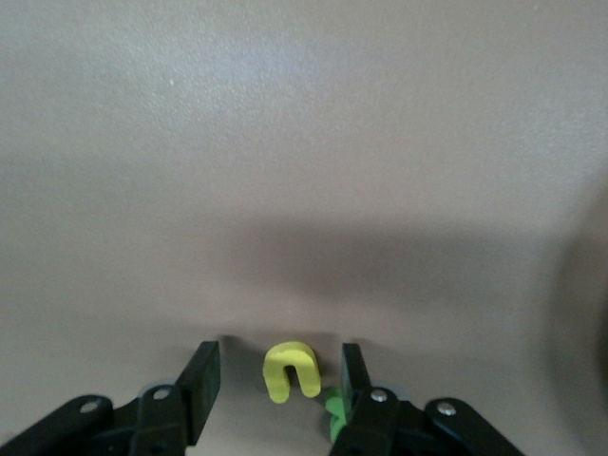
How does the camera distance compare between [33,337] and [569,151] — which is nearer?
[569,151]

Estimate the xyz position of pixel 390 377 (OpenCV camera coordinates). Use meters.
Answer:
(0.038, 0.067, 0.166)

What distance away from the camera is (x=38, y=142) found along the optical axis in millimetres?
153

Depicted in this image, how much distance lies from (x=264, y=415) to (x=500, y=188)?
14.5cm

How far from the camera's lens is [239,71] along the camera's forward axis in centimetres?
14.6

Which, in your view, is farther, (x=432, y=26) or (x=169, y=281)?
(x=169, y=281)

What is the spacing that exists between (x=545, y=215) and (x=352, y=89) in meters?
0.095

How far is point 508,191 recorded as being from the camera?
0.151m

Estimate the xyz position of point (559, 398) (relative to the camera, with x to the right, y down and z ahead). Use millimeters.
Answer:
(114, 76, 164)

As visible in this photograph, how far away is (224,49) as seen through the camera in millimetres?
145

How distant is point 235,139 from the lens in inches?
5.93

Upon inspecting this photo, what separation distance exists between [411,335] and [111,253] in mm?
137

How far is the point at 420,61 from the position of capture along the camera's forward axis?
0.472ft

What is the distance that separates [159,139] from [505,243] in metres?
0.151

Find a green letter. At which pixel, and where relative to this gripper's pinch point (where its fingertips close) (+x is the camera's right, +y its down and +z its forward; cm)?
(334, 413), offset (2.3, 2.2, -0.2)

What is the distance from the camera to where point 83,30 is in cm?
14.6

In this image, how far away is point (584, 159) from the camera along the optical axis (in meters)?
0.148
